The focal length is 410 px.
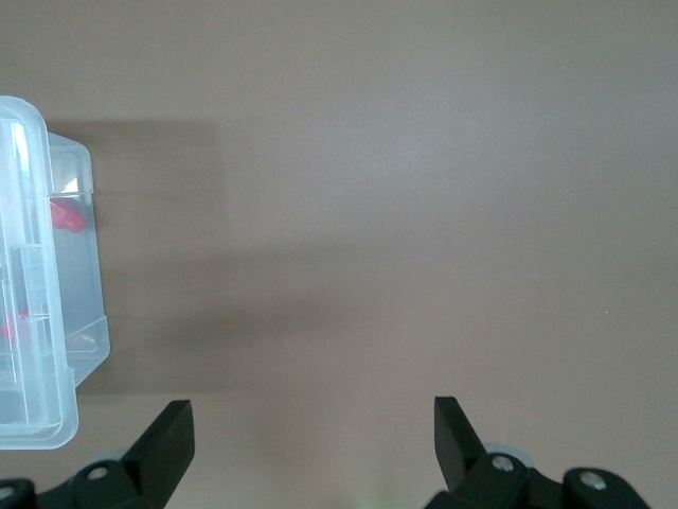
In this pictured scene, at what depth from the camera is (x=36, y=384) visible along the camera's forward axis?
18.90 inches

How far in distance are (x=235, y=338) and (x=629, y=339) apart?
0.622 m

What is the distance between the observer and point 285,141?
59.7cm

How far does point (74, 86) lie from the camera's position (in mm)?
585

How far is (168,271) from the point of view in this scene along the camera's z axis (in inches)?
24.69

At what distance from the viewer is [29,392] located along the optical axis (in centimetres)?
48.5

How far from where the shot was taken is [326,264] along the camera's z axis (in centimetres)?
62.5

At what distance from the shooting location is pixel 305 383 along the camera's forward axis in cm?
65.4

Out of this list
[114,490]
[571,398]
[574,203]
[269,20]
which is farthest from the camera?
[571,398]

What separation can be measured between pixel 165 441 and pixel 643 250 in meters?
0.717

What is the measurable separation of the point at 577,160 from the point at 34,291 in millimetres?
735

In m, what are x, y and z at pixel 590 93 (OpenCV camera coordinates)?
(0.359, -0.234, 0.586)

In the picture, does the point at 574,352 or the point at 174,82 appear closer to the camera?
the point at 174,82

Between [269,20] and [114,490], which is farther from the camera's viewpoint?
[269,20]

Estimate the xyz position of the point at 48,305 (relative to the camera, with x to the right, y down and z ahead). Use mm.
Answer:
(-340, 58, 470)

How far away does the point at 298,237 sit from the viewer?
24.35 inches

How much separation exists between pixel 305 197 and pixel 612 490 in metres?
0.547
